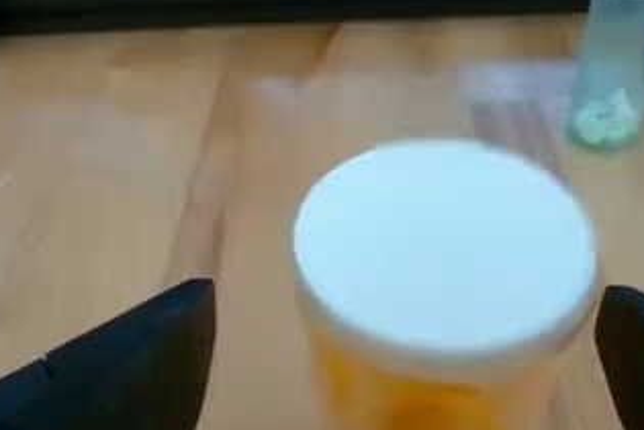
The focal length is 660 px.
- what is distance between the white cap near (444, 340) and the teal bottle near (628, 37)
- It's about 14.2 centimetres.
- Is the white cap near (444, 340) small enough across to fit a 2 centimetres opening? Answer yes or no.
- No.
- Camera distance of the white cap near (444, 340)?
- Roughly 8.7 centimetres from the viewpoint.
